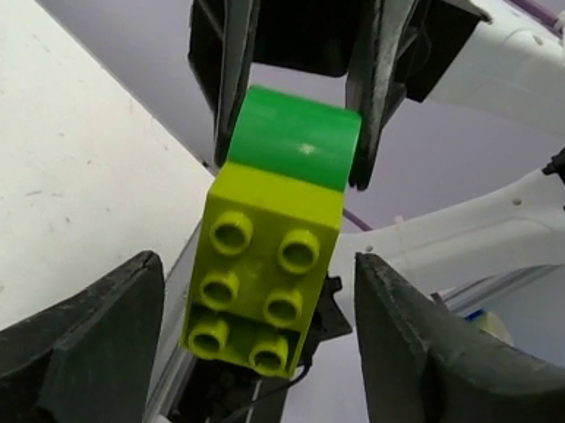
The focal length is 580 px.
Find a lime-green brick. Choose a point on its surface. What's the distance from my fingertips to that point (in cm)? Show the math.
Where the fingertips would meet: at (256, 265), depth ≈ 14.9 cm
Lime-green brick: at (270, 227), depth ≈ 12.9 cm
Forward = object depth − fingertip depth = 12.9 − 14.9 = -2.0 cm
Right of the fingertips ≈ 0.4 cm
Down from the fingertips ≈ -1.1 cm
Straight-line distance = √(forward² + right² + down²) = √((-2.0)² + 0.4² + (-1.1)²) = 2.3 cm
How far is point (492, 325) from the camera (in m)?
0.80
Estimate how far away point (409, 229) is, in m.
0.47
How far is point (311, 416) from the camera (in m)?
0.60
